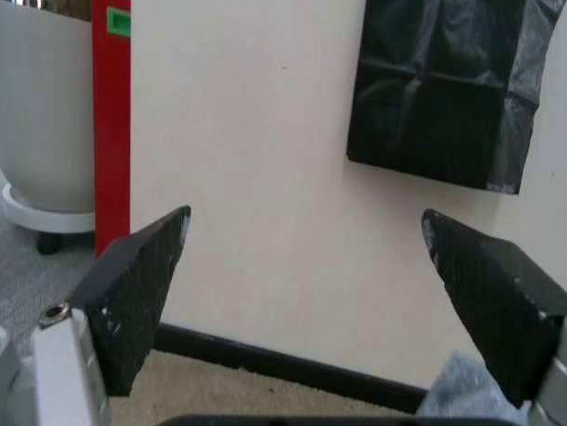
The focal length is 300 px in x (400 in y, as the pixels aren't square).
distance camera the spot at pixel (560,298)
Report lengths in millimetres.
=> Roughly 76 millimeters.
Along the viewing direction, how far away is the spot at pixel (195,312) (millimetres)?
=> Close to 660 millimeters.
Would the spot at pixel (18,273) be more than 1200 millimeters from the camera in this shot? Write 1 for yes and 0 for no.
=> 0
